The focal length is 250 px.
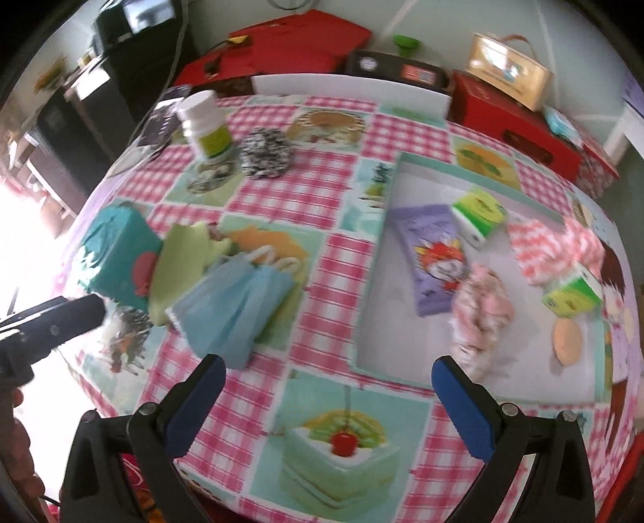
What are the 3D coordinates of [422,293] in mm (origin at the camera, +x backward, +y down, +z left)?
(-188, 8, -77)

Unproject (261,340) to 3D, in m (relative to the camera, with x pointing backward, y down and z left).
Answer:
(-0.193, 0.046, 0.052)

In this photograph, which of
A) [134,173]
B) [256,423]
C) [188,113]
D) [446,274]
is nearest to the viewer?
[256,423]

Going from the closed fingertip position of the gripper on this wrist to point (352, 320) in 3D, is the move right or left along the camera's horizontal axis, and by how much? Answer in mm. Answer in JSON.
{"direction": "right", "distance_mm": 20}

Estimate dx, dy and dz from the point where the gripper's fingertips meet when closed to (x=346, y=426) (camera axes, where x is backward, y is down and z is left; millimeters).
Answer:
(-32, 69, -14)

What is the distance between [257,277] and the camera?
0.186 m

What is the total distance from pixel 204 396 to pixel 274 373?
0.336 ft

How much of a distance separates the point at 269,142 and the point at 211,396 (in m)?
0.276

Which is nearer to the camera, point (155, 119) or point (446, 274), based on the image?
point (446, 274)

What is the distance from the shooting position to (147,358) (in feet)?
0.610

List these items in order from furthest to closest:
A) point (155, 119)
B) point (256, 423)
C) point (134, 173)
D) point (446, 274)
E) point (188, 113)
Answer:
point (155, 119) > point (134, 173) > point (188, 113) > point (446, 274) > point (256, 423)

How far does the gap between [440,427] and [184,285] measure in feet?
0.770

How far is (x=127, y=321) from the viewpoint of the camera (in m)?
0.204

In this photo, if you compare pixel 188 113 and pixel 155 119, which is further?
pixel 155 119

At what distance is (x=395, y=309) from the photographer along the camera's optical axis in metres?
0.194

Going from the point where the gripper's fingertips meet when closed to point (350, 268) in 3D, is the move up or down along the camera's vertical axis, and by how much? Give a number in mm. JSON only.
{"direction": "up", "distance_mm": 49}

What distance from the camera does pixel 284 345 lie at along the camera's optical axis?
191mm

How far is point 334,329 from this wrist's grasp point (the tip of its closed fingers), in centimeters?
6.4

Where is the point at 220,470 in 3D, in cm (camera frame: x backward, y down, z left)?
(-14.2, 14.8, 8.4)

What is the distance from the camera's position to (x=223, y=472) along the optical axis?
0.462 feet

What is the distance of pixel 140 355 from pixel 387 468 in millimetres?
243

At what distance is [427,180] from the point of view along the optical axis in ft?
0.832

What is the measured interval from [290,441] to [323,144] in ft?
1.085

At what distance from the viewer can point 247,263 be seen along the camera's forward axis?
0.197 meters

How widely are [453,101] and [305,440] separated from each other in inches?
26.12

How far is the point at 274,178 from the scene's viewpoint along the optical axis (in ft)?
0.877

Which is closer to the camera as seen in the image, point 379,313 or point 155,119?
point 379,313
